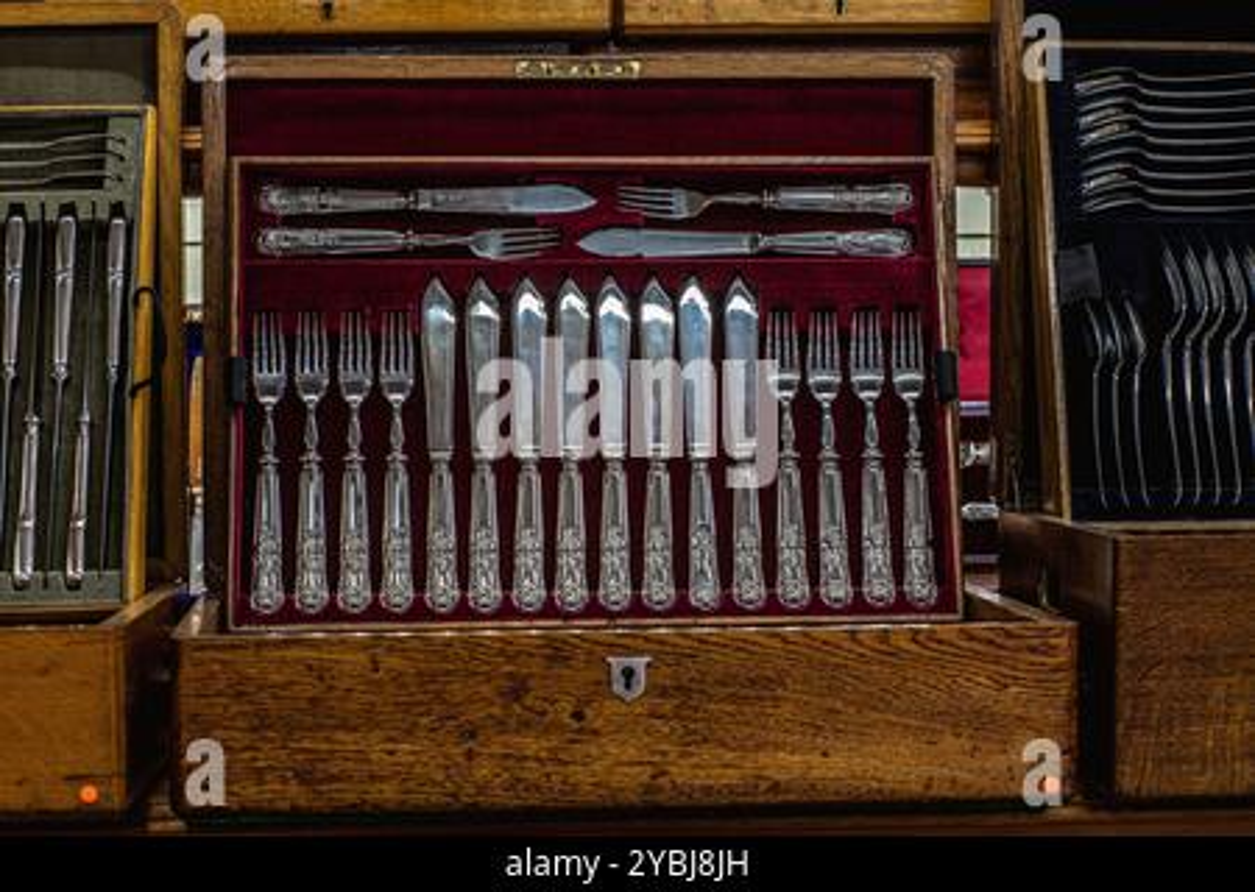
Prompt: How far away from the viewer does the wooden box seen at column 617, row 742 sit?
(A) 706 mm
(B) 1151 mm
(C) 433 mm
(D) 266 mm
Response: B

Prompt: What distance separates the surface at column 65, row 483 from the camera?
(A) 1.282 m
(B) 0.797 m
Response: A

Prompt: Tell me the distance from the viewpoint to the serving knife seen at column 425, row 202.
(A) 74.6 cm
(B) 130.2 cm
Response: B

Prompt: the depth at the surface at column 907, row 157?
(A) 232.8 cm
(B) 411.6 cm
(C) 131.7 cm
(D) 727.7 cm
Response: C

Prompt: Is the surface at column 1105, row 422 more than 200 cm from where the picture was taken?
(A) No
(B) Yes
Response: A

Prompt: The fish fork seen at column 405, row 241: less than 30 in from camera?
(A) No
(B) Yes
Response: A

